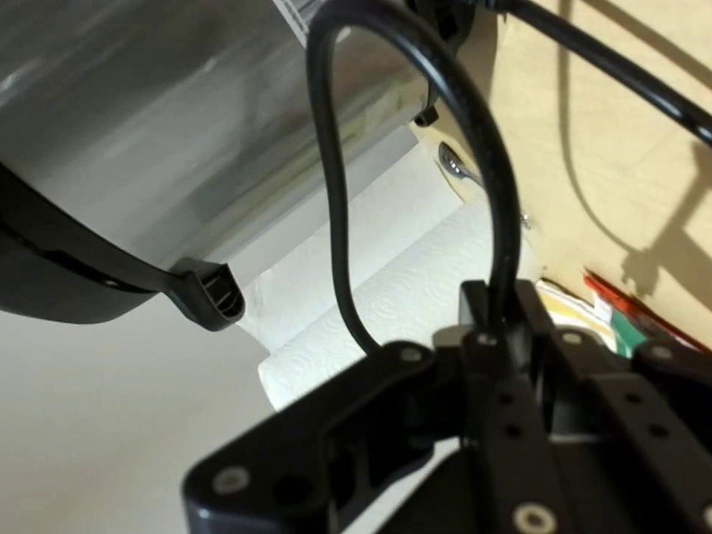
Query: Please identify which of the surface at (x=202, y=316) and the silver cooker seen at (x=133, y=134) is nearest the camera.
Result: The silver cooker seen at (x=133, y=134)
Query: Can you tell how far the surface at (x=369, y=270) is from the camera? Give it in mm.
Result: 569 mm
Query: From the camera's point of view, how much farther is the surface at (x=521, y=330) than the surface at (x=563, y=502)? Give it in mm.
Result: 79 mm
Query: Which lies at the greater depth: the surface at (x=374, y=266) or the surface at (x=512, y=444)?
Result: The surface at (x=374, y=266)
